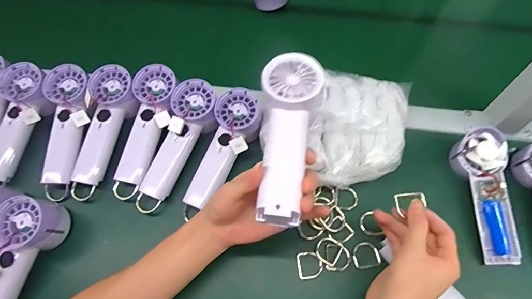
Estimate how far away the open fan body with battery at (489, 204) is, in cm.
46.0
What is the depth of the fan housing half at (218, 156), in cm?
48.0
